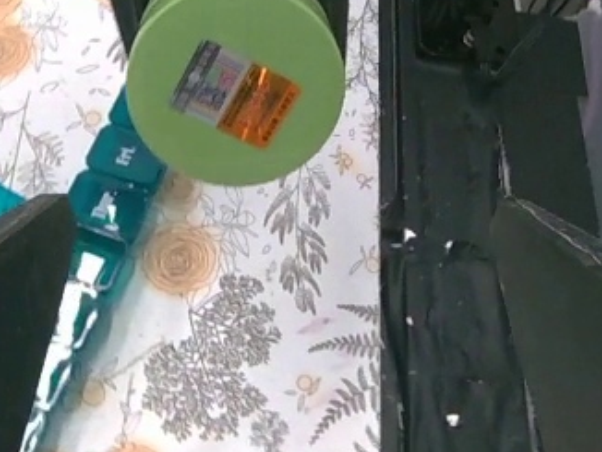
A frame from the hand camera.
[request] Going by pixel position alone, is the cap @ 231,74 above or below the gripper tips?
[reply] Above.
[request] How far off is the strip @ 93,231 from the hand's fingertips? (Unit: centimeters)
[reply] Approximately 23.2 centimetres.
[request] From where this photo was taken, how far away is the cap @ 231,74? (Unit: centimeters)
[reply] Approximately 16.1 centimetres.
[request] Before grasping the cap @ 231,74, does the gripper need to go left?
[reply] Yes.
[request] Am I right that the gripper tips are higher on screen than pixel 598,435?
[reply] Yes.
